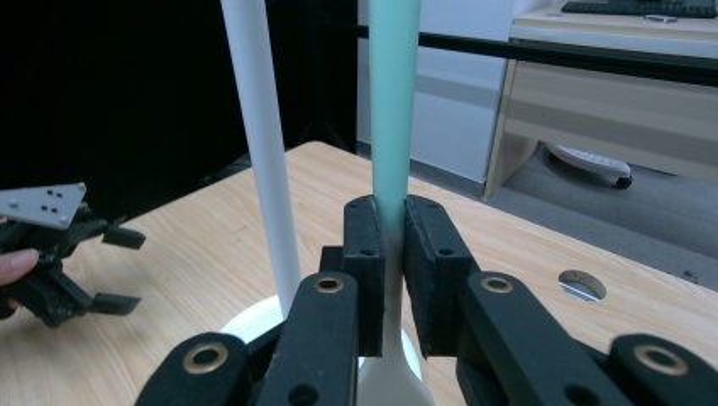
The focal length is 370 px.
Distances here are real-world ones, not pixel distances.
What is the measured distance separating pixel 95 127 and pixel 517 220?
1.35m

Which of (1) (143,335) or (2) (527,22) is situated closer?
(1) (143,335)

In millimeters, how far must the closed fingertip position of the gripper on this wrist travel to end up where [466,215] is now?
458

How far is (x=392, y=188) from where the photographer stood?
0.10 metres

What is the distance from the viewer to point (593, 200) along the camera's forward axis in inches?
64.43

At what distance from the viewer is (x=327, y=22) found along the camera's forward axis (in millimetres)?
1426

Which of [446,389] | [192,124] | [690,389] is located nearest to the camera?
[690,389]

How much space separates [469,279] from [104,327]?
0.45 m

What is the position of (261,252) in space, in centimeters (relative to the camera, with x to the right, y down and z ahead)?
(-12.7, 6.5, 48.6)

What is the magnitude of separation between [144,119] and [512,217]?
1343 mm

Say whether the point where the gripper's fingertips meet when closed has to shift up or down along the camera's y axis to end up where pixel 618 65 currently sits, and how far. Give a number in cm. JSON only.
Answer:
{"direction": "up", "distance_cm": 34.8}

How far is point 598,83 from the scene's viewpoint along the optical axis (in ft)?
4.01

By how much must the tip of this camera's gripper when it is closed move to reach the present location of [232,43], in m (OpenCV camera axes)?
(-0.065, -0.081, 0.053)

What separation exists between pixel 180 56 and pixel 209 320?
4.253 feet

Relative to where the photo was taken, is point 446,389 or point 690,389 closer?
point 690,389

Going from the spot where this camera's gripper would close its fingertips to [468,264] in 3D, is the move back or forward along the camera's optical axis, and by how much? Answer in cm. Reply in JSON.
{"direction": "back", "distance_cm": 3.6}

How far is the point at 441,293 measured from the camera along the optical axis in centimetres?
7.8

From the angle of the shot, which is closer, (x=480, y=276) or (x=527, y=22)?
(x=480, y=276)

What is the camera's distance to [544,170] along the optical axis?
1.87m

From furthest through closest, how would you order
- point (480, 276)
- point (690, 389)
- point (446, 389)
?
point (446, 389) > point (480, 276) > point (690, 389)

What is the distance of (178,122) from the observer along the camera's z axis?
146.6 cm

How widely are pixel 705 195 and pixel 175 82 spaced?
2.32 metres

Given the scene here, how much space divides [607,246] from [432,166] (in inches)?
31.24

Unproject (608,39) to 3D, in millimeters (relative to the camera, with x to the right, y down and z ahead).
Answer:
(764, -500, 1108)

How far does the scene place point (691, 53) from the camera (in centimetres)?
100.6

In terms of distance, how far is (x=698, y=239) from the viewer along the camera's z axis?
1.41m

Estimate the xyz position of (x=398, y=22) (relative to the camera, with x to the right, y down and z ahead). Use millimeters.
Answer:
(8, -37, 74)
